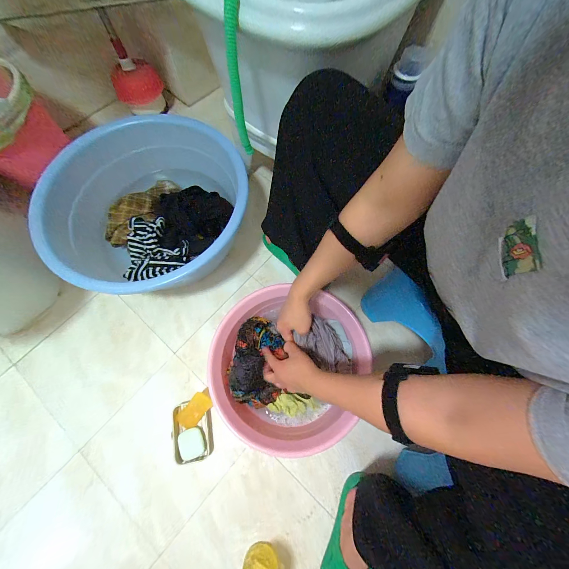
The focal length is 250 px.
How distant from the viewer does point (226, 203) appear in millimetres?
733

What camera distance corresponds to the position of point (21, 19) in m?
0.655

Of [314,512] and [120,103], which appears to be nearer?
[314,512]

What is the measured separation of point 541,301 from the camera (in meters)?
0.185

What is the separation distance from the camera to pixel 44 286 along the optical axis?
0.697 m

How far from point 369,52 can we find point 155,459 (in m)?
0.987

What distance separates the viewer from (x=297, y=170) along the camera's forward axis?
544 millimetres

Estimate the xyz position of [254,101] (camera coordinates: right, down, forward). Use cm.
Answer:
(-6.3, -38.0, 51.2)

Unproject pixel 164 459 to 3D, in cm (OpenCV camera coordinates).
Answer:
(-28.7, 42.0, 59.3)

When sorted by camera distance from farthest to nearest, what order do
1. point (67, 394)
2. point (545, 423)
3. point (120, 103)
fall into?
point (120, 103) > point (67, 394) > point (545, 423)

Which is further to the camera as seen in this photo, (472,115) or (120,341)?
(120,341)

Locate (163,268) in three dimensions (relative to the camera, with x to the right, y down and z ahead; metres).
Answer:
(-0.278, -0.037, 0.571)

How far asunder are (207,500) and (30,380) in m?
0.560

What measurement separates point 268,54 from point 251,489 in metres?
0.881

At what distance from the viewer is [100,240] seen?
2.391 ft

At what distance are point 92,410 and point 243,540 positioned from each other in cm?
47.5

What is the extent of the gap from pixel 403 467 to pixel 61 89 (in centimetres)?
150.9

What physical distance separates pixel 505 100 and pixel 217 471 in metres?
0.773

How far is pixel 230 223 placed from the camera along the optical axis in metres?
0.571

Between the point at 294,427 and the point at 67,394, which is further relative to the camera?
the point at 67,394

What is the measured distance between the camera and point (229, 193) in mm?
776

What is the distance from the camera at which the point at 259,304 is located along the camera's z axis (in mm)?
609

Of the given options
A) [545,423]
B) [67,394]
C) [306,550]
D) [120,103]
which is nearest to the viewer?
[545,423]
